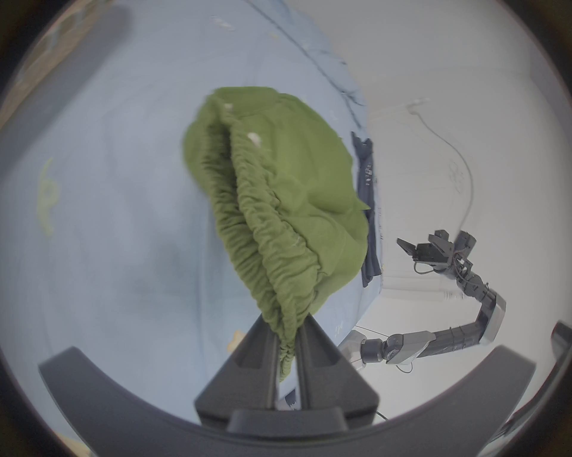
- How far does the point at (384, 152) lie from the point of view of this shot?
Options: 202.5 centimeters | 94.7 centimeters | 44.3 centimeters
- 94.7 centimeters
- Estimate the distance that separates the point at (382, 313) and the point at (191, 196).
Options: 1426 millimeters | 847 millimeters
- 847 millimeters
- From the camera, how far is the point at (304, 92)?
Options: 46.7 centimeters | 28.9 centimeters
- 28.9 centimeters
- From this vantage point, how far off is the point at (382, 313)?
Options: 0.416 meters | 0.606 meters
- 0.606 meters
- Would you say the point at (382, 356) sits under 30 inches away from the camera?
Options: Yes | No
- Yes
